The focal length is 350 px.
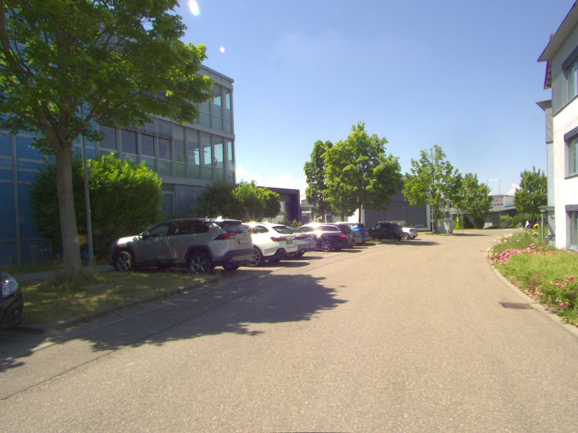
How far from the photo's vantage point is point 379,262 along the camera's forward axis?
544 inches

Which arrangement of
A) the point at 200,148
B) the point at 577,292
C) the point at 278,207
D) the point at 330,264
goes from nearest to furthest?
the point at 577,292 < the point at 330,264 < the point at 200,148 < the point at 278,207

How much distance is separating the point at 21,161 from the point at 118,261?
7754mm

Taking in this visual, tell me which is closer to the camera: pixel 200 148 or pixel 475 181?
pixel 200 148

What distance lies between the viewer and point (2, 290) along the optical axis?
15.0 ft

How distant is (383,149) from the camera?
26.8 m

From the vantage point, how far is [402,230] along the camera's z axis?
95.1 ft

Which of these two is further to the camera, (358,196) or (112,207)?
(358,196)

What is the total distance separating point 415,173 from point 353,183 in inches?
748

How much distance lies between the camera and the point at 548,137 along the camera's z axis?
24.1 m

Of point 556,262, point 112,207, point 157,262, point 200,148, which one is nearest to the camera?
point 556,262

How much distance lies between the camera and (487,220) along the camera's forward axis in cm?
6526

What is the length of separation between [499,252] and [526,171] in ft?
173

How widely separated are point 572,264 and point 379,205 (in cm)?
2047

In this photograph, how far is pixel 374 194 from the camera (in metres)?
25.9

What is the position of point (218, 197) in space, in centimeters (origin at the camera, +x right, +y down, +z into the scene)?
(-413, -106, 2114)

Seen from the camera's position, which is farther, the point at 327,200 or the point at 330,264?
the point at 327,200

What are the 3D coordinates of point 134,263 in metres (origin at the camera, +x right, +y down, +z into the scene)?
(-4.65, 1.39, 11.00)

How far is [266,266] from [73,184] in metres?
6.28

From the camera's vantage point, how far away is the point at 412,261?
14295 millimetres

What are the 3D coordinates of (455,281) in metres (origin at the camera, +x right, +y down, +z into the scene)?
(4.54, 1.70, 9.39)

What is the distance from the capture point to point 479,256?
16299mm

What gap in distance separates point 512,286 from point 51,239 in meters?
15.0
